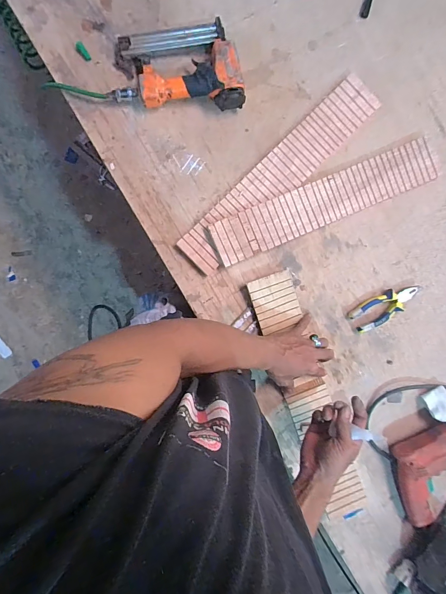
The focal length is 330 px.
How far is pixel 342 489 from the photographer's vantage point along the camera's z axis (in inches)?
26.44

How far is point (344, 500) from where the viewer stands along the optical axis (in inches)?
26.40

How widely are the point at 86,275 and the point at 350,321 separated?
1.108m

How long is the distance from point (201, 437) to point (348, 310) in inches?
20.96

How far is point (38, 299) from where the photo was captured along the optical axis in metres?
1.384

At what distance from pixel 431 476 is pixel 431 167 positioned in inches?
24.32

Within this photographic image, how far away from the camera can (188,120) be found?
658mm

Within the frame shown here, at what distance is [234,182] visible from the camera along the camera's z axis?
2.168 ft

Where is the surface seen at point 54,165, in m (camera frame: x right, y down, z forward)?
(-0.700, -0.548, 1.371)

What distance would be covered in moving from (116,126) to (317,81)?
41.5 cm

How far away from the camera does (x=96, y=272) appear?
4.553 ft

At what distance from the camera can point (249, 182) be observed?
25.98 inches

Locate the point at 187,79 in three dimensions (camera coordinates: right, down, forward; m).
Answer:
(-0.066, -0.408, 0.617)

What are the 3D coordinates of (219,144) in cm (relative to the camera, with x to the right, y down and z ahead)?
(-0.7, -30.8, 66.5)

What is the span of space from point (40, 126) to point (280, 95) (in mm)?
1137

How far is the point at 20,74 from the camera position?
52.37 inches

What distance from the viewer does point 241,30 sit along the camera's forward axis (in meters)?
0.655

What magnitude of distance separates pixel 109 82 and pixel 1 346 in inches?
47.26
